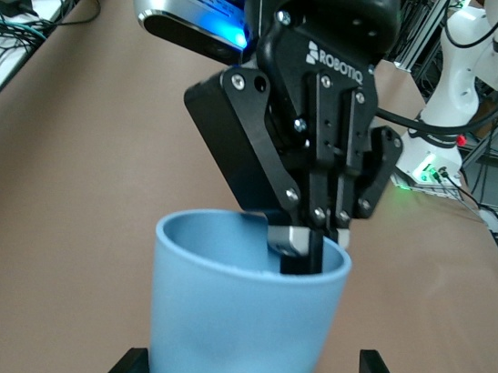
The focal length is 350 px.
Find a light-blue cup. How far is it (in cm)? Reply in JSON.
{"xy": [240, 327], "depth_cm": 12.8}
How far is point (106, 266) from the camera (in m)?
0.57
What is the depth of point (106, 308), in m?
0.53
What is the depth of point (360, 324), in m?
0.64
